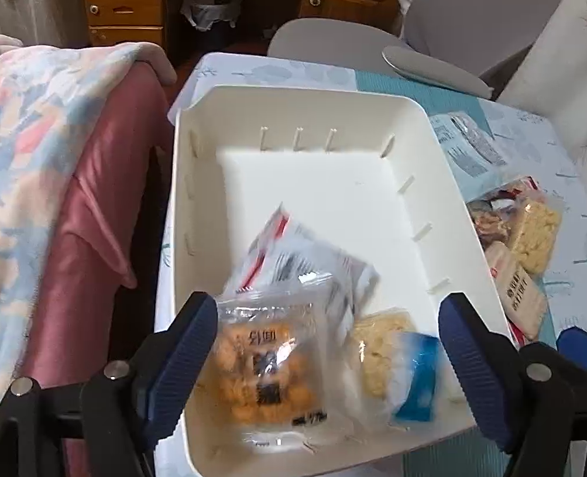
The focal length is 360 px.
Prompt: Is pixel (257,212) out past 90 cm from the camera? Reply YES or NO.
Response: NO

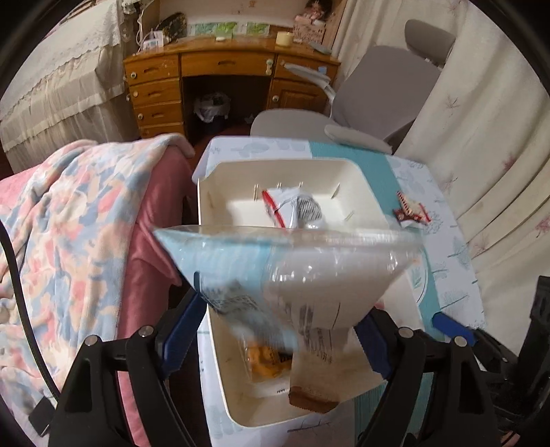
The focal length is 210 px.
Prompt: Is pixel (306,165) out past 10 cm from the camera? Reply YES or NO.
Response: YES

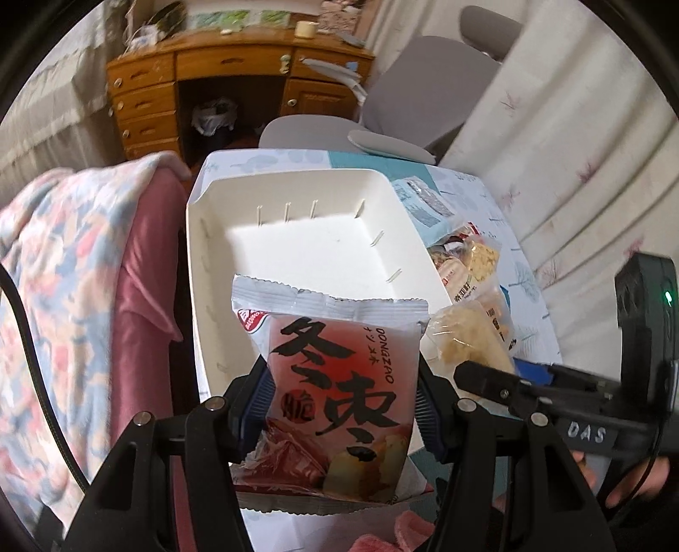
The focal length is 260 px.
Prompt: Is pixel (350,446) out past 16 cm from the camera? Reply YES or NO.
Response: NO

